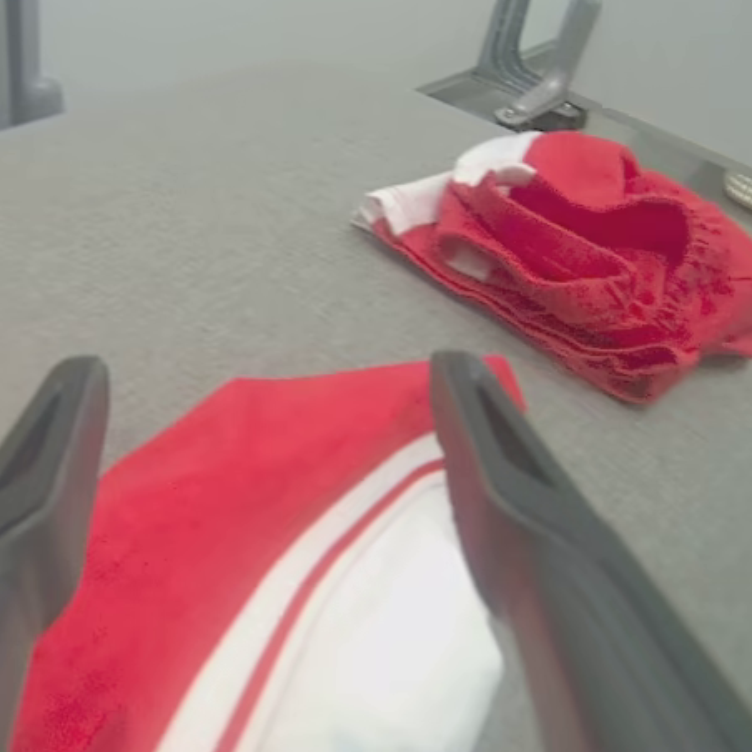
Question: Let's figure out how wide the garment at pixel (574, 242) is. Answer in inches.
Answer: 6.2 in

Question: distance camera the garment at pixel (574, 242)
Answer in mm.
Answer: 337 mm

